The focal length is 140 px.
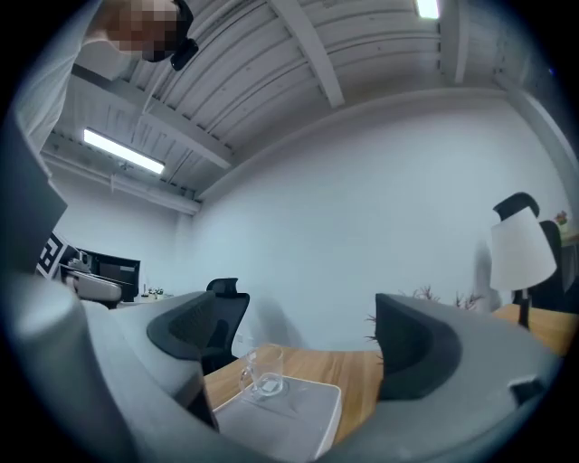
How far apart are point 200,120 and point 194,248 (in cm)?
207.8

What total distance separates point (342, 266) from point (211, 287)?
3.642 feet

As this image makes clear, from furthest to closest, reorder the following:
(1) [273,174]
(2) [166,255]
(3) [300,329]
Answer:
(2) [166,255], (1) [273,174], (3) [300,329]

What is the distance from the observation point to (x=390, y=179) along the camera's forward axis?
2.893ft

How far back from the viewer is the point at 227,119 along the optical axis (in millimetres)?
1391

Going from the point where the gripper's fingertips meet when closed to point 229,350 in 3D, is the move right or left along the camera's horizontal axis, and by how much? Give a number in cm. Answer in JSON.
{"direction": "left", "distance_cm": 38.8}

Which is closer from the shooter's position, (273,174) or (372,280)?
(372,280)

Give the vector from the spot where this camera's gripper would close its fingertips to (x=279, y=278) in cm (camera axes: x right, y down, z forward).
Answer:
(-10.1, 40.1, 109.1)

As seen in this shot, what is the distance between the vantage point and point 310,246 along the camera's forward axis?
111.3 cm

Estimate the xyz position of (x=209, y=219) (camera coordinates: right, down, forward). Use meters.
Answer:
(-1.362, -0.167, 2.081)

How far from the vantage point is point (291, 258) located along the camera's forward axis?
117.7 centimetres

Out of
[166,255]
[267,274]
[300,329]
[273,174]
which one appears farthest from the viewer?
[166,255]

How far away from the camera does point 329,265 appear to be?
100.2cm

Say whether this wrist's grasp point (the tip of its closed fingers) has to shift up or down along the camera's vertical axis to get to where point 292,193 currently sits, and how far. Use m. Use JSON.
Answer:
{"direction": "up", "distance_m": 0.410}

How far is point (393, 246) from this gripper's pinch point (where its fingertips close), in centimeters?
99.2

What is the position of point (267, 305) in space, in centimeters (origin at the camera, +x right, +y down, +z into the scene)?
(-22.6, 72.8, 119.8)

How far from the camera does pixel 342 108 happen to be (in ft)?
3.57

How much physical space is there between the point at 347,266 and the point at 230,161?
204.7 cm

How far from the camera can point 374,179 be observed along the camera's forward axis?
95.0 centimetres

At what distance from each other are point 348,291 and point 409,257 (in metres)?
0.48

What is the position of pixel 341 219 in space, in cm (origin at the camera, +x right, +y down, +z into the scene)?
(39.5, -7.8, 102.8)

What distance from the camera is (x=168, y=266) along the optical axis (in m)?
2.17

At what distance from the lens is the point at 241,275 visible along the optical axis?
1445mm

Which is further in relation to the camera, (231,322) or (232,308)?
(232,308)

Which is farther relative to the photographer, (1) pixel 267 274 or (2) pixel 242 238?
(2) pixel 242 238

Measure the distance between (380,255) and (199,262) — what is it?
247.1 centimetres

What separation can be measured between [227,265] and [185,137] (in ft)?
5.56
